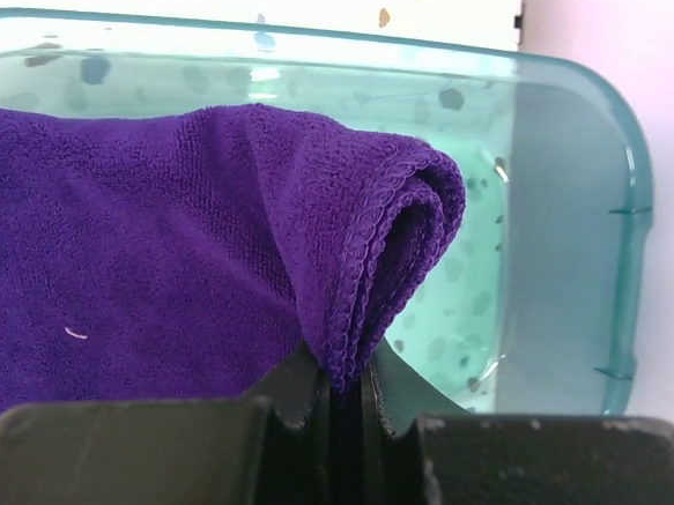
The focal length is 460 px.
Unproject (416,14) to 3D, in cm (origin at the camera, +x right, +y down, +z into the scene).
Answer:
(4.9, -14.7, 28.2)

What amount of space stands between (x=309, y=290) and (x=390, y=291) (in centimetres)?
1.8

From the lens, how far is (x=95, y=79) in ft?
0.778

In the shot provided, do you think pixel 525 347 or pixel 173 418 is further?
pixel 525 347

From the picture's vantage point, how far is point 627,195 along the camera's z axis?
25.5 cm

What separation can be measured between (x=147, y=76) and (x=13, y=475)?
0.252 meters

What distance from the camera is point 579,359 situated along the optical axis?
11.17 inches

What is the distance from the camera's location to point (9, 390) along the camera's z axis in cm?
13.6

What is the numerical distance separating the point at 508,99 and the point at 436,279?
0.434ft

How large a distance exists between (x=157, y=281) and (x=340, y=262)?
83mm

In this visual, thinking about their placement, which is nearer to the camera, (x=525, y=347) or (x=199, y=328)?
(x=199, y=328)

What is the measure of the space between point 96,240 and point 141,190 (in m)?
0.021

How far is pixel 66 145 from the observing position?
13.4 cm

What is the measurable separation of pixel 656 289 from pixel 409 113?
18.4 centimetres

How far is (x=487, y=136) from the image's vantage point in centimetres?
30.9

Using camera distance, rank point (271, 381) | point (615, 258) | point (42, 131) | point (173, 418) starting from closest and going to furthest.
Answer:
point (173, 418), point (271, 381), point (42, 131), point (615, 258)

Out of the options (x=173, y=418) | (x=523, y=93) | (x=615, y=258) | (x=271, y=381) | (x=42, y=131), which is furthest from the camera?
(x=523, y=93)

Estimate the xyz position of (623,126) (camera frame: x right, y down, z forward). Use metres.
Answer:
(0.161, -0.071, 0.250)

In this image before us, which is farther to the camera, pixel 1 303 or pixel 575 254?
pixel 575 254

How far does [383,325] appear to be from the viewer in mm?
96

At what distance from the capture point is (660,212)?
0.260 m

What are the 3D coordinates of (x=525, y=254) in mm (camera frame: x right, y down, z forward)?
(132, 2, 313)

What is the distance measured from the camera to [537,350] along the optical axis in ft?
1.013
